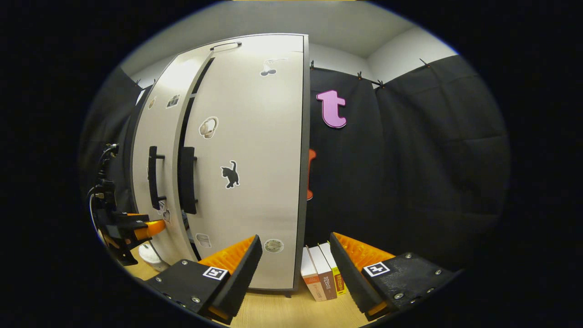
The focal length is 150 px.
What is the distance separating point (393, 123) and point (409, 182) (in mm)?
680

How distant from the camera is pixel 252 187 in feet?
1.259

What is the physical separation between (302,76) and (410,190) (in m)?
1.278

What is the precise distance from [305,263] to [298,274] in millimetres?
68

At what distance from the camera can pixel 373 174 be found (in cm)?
111.7

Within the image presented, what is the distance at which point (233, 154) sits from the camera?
0.375 m

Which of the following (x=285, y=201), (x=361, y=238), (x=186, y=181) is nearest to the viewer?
(x=186, y=181)

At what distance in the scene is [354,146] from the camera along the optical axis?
113.3 cm

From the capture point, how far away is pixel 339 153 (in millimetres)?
1112

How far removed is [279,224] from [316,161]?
762mm

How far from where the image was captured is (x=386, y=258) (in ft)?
0.254

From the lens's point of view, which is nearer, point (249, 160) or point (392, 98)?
point (249, 160)

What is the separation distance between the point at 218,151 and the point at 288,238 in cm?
36.3

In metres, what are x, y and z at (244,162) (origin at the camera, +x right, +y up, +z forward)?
(-0.130, 0.015, 0.380)

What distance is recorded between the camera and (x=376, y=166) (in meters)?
1.132

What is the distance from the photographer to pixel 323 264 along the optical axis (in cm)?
45.5

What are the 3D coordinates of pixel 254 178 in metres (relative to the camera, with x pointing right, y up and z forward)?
(-0.101, -0.033, 0.385)

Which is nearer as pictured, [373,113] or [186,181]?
[186,181]

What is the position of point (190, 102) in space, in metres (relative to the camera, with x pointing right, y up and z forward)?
(-0.336, 0.245, 0.343)

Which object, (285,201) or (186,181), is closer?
(186,181)

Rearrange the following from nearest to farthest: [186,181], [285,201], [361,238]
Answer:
[186,181] < [285,201] < [361,238]

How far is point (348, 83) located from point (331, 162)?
40.76 inches

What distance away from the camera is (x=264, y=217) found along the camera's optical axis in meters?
0.389
